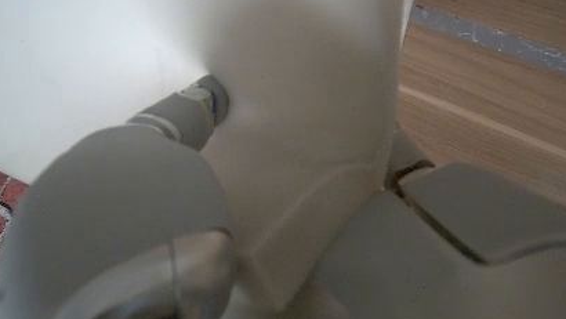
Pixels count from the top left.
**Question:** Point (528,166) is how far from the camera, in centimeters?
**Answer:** That's 39.5 cm.

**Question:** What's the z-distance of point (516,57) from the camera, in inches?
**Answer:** Roughly 10.7 in.

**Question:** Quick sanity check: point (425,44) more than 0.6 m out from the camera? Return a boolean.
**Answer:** False

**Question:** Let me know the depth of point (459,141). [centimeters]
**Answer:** I'd estimate 40.7 cm.

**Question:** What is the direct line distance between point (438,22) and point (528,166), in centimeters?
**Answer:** 22.9 cm or so.

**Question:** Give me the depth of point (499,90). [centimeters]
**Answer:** Point (499,90) sits about 31.0 cm away.

